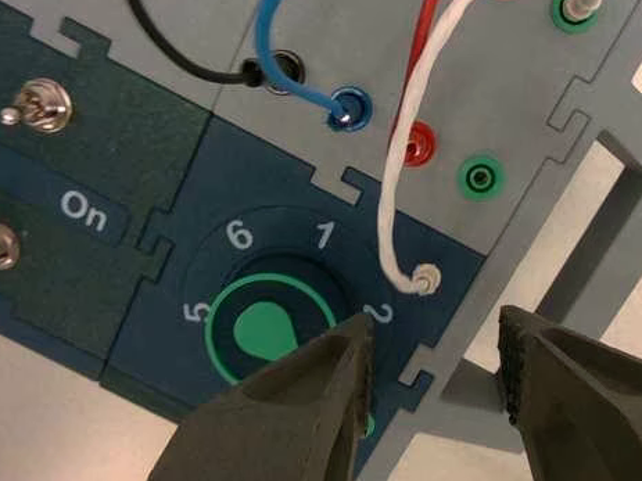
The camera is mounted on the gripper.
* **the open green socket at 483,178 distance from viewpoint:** 17.9 centimeters
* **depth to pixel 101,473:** 35.0 centimeters
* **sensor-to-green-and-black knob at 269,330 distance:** 18.4 centimeters
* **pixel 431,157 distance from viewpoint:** 18.0 centimeters
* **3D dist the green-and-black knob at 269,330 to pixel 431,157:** 7.3 centimeters
